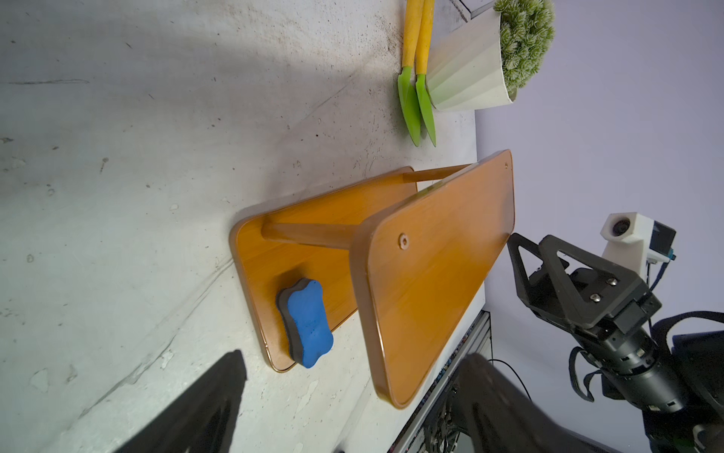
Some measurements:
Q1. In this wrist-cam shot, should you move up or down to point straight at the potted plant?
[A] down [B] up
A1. B

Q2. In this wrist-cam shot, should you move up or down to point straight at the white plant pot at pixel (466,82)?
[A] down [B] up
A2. B

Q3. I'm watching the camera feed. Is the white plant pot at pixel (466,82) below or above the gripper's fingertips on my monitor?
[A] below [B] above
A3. B

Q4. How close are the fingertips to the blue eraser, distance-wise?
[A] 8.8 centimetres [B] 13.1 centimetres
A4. B

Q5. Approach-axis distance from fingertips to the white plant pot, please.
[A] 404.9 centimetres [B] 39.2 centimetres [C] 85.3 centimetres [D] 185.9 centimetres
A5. B

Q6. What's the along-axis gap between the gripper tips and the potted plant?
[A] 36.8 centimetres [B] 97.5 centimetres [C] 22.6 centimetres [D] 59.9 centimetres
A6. A

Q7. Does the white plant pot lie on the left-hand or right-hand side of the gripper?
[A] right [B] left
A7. A

